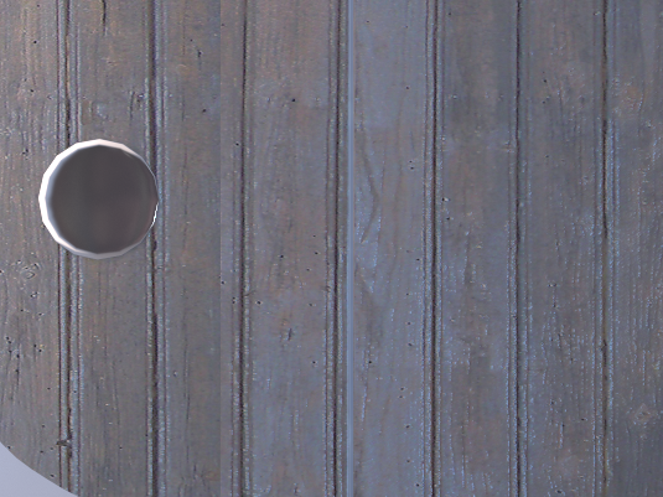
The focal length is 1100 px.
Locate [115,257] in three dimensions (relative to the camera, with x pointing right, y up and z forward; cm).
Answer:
(-22, -1, 114)

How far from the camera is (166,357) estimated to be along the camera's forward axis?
3.73 ft

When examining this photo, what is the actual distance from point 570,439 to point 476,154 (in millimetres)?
309

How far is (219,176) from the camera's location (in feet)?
3.72

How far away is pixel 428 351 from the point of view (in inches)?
44.5

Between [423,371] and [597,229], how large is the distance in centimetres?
23

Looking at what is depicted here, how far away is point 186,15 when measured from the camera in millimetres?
1130

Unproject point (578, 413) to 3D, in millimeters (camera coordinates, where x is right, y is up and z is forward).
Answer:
(254, -169, 1126)

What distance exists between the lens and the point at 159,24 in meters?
1.13

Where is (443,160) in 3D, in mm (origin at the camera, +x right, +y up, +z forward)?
(115, 91, 1127)

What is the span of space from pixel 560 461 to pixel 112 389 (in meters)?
0.47

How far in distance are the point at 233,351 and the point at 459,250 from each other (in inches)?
10.0

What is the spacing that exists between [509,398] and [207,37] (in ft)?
1.59

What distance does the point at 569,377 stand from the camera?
3.69 ft

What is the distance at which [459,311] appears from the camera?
3.70ft

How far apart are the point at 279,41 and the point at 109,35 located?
17cm

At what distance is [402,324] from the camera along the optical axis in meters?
1.13

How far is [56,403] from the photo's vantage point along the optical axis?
114cm
